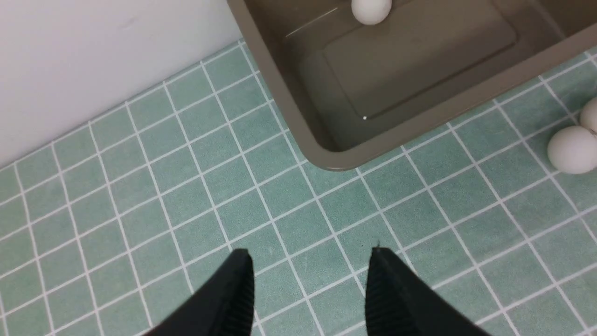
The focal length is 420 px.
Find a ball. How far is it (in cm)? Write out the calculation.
Position in the image: (572, 143)
Endpoints: (572, 126), (572, 173)
Apparent span = 173 - 126 = 47 px
Real span ~ 3.8 cm
Depth = focal length * real span / apparent span = 420 * 3.8 / 47 = 34.0 cm
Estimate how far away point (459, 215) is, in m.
0.370
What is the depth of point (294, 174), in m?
0.411
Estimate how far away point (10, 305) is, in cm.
42.5
